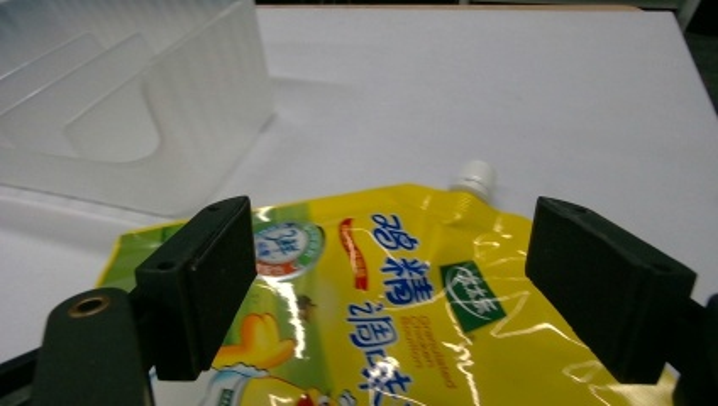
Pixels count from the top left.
camera-to-pouch @ (x=398, y=254) distance (centimetres):
17
camera range to the point at (x=634, y=225) (centimetres):
19
camera depth of the point at (x=336, y=276) (centimetres):
16
the point at (x=507, y=87) camera depth (centimetres):
29
the point at (x=356, y=325) → the pouch @ (x=398, y=254) length (centimetres):
4
